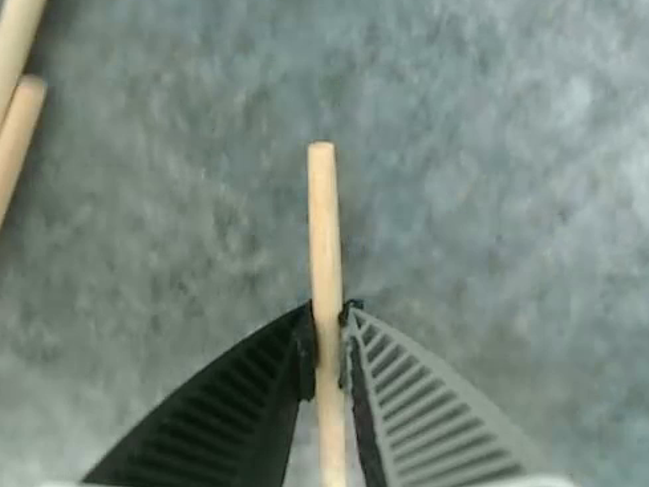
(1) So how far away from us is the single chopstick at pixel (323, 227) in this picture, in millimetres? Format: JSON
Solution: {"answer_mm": 119}
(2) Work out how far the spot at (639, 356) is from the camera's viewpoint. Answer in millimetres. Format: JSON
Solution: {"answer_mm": 135}
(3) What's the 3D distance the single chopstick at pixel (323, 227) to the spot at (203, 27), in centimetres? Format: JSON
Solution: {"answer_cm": 4.3}
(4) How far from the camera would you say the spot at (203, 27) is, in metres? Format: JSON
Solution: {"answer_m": 0.106}
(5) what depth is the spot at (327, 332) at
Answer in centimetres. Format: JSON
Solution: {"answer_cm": 12.9}
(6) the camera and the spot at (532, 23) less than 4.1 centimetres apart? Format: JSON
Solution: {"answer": false}
